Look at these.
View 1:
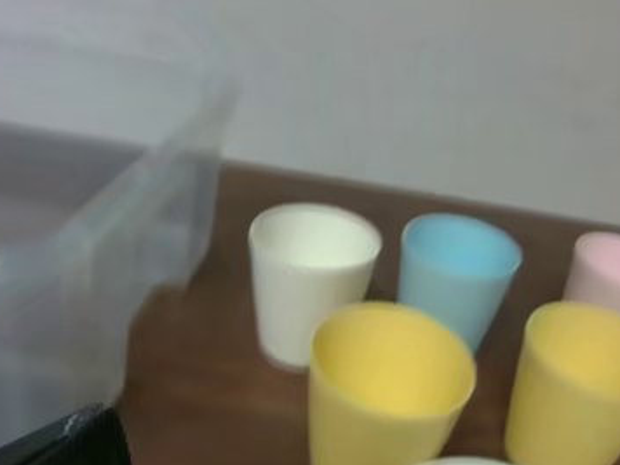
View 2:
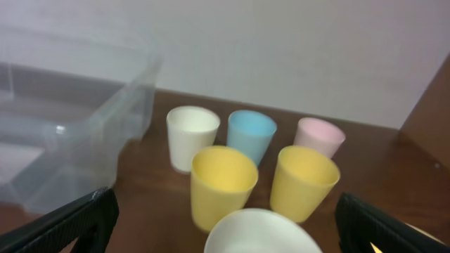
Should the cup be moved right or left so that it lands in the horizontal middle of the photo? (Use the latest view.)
Left.

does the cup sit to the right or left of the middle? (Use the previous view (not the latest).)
Right.

